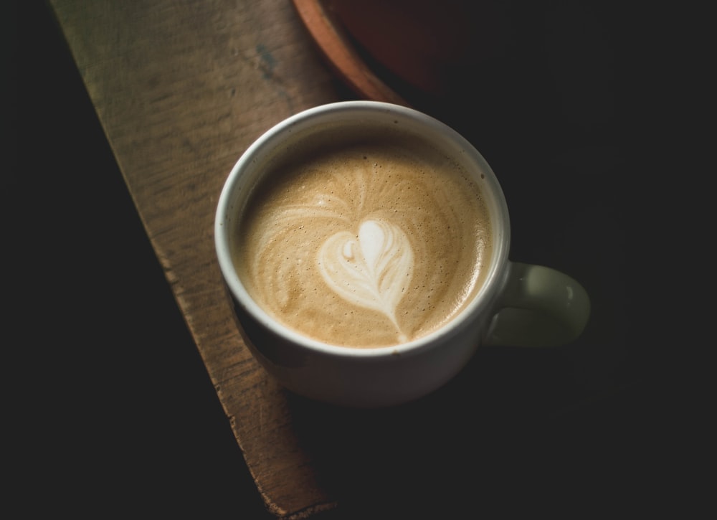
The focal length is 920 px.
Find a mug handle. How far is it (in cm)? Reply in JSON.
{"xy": [538, 308], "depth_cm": 29.1}
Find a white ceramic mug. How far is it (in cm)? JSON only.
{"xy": [432, 353], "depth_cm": 27.6}
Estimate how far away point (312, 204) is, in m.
0.316
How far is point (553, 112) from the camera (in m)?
0.354
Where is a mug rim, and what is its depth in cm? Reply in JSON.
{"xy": [350, 350], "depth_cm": 27.0}
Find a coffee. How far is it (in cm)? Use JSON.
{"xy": [363, 240], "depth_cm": 30.9}
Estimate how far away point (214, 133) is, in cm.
37.2
